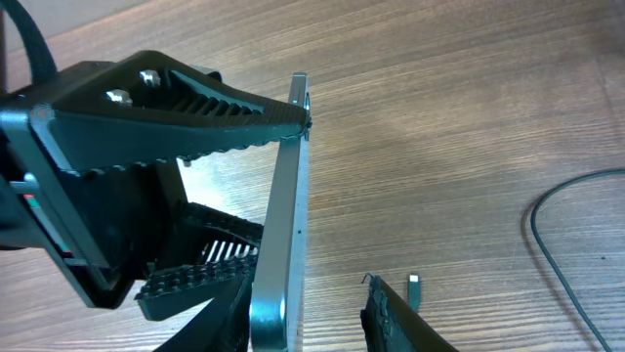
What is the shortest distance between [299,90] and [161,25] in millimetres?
462

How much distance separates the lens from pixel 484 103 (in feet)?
1.16

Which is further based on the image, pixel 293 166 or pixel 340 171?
pixel 340 171

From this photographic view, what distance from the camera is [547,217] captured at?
12.33 inches

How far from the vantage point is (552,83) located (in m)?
0.34

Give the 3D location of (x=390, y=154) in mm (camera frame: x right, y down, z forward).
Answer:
(93, -25, 366)

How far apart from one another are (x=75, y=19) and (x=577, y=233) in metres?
0.77

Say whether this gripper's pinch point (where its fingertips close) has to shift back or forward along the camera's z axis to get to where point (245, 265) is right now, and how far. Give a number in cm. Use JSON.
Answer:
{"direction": "forward", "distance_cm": 6.2}

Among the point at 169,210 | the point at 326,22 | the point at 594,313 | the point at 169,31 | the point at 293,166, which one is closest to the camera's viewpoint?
the point at 293,166

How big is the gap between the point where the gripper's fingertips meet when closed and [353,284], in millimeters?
268

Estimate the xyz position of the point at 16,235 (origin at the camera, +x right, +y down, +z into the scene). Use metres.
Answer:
(-0.118, 0.024, 0.127)

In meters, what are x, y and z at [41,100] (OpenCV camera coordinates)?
(-0.080, -0.022, 0.093)

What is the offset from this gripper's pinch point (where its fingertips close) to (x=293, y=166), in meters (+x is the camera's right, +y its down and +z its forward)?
(-0.005, -0.038, 0.008)

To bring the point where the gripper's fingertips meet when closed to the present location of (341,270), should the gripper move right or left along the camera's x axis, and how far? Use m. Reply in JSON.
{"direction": "right", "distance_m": 0.036}

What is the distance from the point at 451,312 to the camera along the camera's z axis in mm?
316

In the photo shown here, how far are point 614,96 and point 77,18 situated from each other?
2.495ft

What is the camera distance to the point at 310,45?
1.393 feet

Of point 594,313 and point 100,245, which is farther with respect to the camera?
point 594,313

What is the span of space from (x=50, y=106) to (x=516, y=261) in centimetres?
37.2

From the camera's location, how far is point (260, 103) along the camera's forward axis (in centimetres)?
12.0

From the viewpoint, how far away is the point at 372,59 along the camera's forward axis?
0.40 metres

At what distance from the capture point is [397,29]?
39.8 cm

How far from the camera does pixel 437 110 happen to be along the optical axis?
363mm

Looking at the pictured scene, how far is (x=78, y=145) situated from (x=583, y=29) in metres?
0.47

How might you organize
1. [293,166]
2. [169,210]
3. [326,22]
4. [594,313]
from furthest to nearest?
[326,22] → [594,313] → [169,210] → [293,166]

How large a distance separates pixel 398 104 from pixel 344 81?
2.95 inches

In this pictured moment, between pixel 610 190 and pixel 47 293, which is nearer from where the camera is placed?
pixel 610 190
